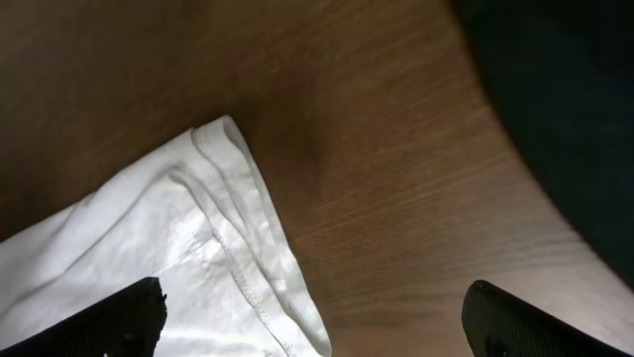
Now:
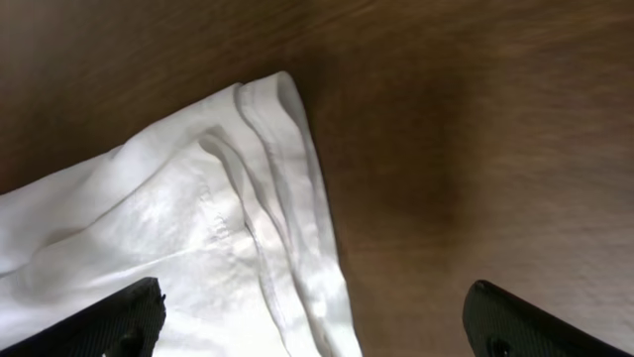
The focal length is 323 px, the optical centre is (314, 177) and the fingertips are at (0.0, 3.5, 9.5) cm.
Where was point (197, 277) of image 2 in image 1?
[177, 289]
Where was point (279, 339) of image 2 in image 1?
[254, 314]
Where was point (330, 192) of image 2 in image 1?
[273, 196]
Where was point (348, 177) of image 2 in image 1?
[283, 182]
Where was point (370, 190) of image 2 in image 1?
[302, 189]
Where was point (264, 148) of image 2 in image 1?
[219, 172]
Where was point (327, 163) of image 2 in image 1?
[267, 175]
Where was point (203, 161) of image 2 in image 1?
[171, 191]
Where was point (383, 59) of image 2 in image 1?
[293, 99]
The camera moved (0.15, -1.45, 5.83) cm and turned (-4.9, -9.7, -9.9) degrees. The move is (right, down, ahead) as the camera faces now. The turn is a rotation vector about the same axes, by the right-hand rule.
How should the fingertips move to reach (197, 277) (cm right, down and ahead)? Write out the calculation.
Match in image 1: (177, 289)
Lens distortion: small
Without the rotation = (177, 289) rotated by (4.9, 9.7, 9.9) degrees = (226, 235)
Disparity in y = 235 - 277 = -42 px
Pixels from centre = 235 - 177 = 58 px
Depth = (focal length * move down - pixels from centre * move ahead) / disparity = (323 * (-1.45) - 58 * 5.83) / (-42) = (-468.35 - 338.14) / (-42) = -806.49 / (-42) = 19.2 cm
Right of the camera = (x - centre x) * depth / focal length = (197 - 314) * 19.2 / 323 = -7.0 cm
Down from the camera = (y - centre y) * depth / focal length = (277 - 177) * 19.2 / 323 = 5.9 cm
From the fingertips = (right, down, depth) - fingertips = (-7.0, 5.9, 19.2) - (0.0, 3.5, 9.5) = (-7.0, 2.4, 9.7) cm
Between the fingers? no
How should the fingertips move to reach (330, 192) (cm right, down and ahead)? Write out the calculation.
Match in image 1: (273, 196)
Lens distortion: small
Without the rotation = (273, 196) rotated by (4.9, 9.7, 9.9) degrees = (327, 166)
Disparity in y = 166 - 192 = -26 px
Pixels from centre = 166 - 177 = -11 px
Depth = (focal length * move down - pixels from centre * move ahead) / disparity = (323 * (-1.45) - (-11) * 5.83) / (-26) = (-468.35 - (-64.13)) / (-26) = -404.22 / (-26) = 15.5 cm
Right of the camera = (x - centre x) * depth / focal length = (330 - 314) * 15.5 / 323 = 0.8 cm
Down from the camera = (y - centre y) * depth / focal length = (192 - 177) * 15.5 / 323 = 0.7 cm
From the fingertips = (right, down, depth) - fingertips = (0.8, 0.7, 15.5) - (0.0, 3.5, 9.5) = (0.8, -2.8, 6.0) cm
Between the fingers? no
